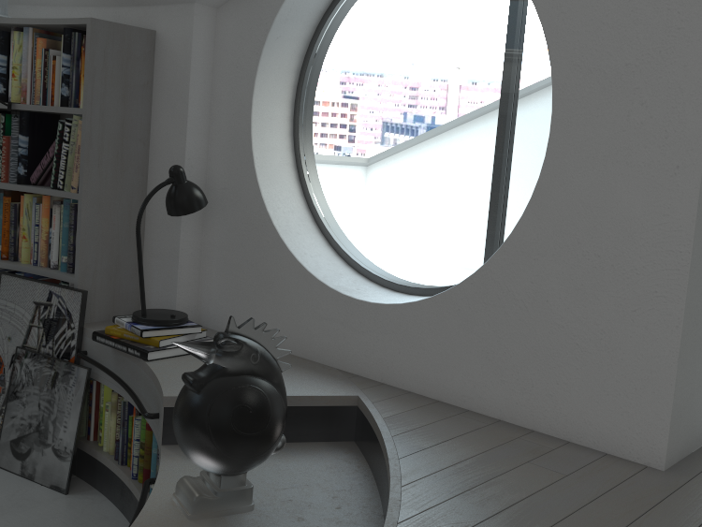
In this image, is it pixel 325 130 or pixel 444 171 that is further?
pixel 325 130

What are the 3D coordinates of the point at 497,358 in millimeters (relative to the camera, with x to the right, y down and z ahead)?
(511, 329, 2894)

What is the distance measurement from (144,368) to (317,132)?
30323mm

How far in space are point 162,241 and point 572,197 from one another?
2029 mm

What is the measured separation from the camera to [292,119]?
12.6ft

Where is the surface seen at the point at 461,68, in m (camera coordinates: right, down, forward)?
(4.46, -7.82, 33.01)

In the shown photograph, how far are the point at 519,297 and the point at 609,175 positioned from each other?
0.52 m

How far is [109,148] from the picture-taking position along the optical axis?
378 cm

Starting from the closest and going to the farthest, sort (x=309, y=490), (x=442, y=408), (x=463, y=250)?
(x=309, y=490), (x=442, y=408), (x=463, y=250)

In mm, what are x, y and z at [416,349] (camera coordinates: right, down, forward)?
(248, 323, 3124)

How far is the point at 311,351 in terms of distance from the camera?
3489 millimetres

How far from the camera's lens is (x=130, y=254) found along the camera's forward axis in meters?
3.95

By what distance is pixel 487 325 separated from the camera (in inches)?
115

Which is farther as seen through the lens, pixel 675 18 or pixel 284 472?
pixel 284 472

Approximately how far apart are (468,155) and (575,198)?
814 inches

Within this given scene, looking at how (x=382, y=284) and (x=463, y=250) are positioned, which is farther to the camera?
(x=463, y=250)

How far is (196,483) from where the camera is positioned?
2.44 metres

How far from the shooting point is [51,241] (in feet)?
12.9

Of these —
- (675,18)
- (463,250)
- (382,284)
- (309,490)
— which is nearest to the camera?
(675,18)

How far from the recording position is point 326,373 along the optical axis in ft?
10.9

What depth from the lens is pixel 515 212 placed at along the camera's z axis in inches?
1549

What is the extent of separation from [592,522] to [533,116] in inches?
1508

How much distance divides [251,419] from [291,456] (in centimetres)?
62
